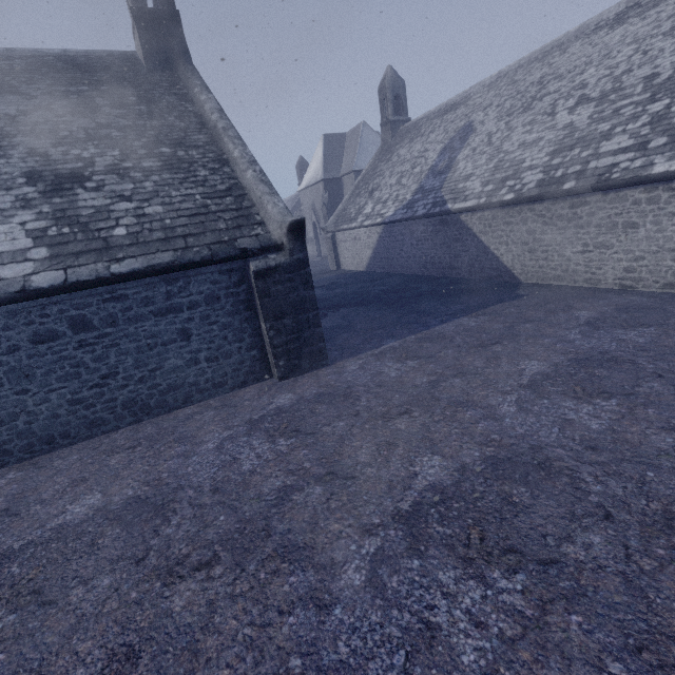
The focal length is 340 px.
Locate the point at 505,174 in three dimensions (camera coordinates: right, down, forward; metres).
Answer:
(6.23, -6.04, 12.51)

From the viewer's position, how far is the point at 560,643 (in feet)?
7.70

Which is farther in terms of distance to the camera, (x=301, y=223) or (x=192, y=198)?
(x=192, y=198)

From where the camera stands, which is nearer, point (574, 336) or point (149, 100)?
point (574, 336)

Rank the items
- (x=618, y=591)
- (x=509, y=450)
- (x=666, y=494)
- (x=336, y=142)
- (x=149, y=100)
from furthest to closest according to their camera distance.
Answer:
(x=336, y=142)
(x=149, y=100)
(x=509, y=450)
(x=666, y=494)
(x=618, y=591)

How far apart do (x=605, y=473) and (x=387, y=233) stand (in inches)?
666

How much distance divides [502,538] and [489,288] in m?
10.5

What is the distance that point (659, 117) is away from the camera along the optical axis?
8.82 metres

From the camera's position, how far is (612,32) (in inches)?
486

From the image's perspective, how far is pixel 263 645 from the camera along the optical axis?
265cm

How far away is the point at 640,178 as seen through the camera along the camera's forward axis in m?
8.34

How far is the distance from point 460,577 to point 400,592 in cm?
53

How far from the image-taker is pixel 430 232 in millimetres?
15797

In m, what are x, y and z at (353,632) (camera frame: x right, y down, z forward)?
(0.13, 2.30, 2.63)

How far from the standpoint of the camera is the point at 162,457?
17.8ft

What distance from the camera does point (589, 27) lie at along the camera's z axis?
44.2 ft

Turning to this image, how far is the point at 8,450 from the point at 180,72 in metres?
10.8

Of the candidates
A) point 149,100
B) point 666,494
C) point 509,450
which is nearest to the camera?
point 666,494

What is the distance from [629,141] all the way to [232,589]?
43.1ft

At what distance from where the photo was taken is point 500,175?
12.7 m

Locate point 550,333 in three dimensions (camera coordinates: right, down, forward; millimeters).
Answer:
(4681, -81, 7434)

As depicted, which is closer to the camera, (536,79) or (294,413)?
(294,413)

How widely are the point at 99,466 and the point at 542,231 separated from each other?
13.2m
